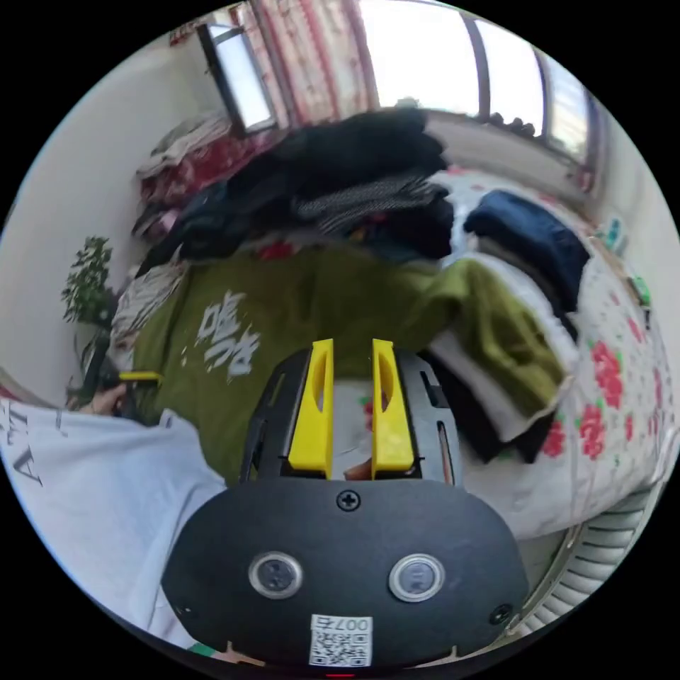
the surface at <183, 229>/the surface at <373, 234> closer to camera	the surface at <373, 234>
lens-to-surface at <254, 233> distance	75.3 cm
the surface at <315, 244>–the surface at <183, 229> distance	62.8 cm
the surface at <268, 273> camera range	57.4 cm
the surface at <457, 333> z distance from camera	28.0 cm
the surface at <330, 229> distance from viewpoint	49.3 cm
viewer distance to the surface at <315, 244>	61.3 cm
